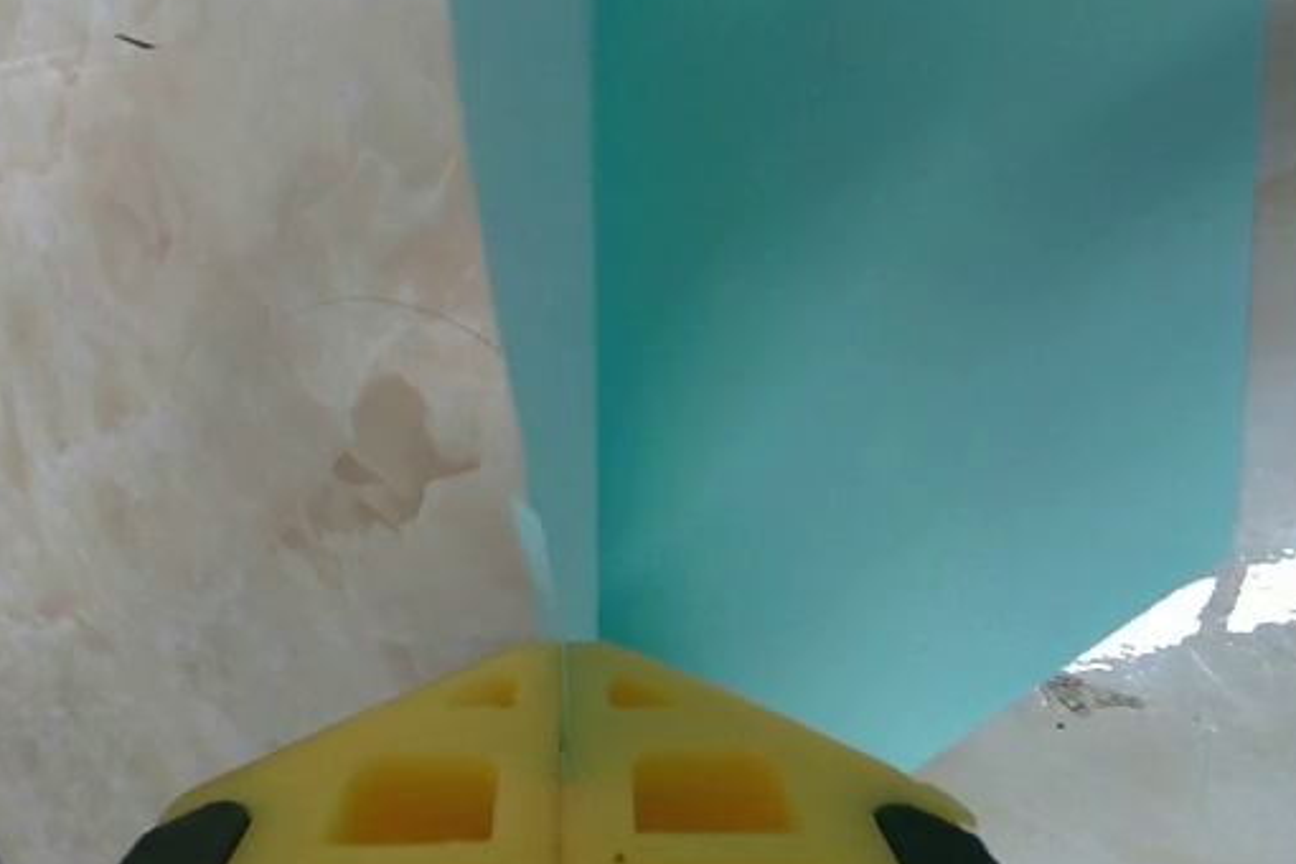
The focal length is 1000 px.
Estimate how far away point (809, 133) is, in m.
0.13
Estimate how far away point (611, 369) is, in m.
0.16
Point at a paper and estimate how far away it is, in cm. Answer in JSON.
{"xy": [921, 252], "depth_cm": 12.5}
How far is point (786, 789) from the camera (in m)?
0.07
